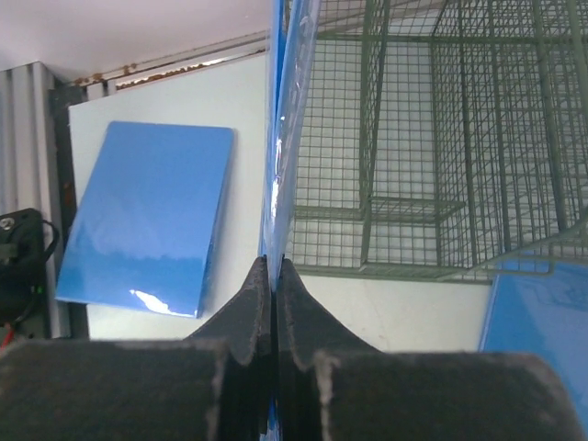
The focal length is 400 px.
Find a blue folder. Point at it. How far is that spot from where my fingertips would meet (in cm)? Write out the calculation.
Where the fingertips would meet: pixel (273, 265), depth ≈ 14.9 cm
Blue folder: pixel (138, 259), depth ≈ 42.7 cm
Forward = object depth − fingertip depth = 42.7 − 14.9 = 27.8 cm
Right of the fingertips ≈ -14.9 cm
Down from the fingertips ≈ 2.5 cm
Distance = √(forward² + right² + down²) = √(27.8² + (-14.9)² + 2.5²) = 31.6 cm
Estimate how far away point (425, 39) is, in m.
0.492
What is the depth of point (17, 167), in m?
0.494
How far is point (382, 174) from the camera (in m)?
0.451
